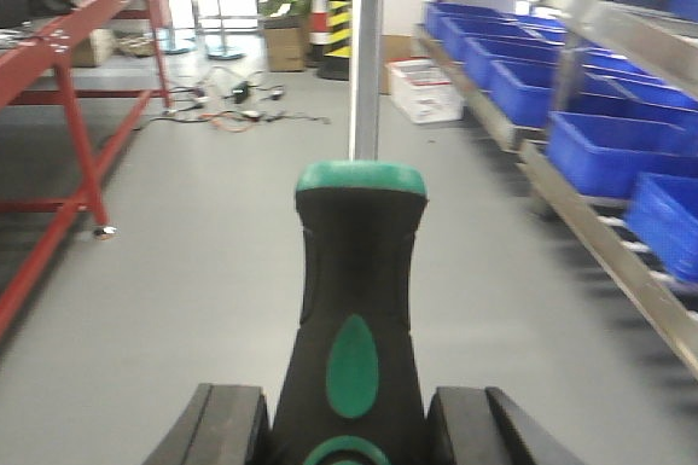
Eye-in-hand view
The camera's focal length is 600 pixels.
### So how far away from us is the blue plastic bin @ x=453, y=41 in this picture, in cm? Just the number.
311.4

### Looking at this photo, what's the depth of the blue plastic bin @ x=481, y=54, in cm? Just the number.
269.1

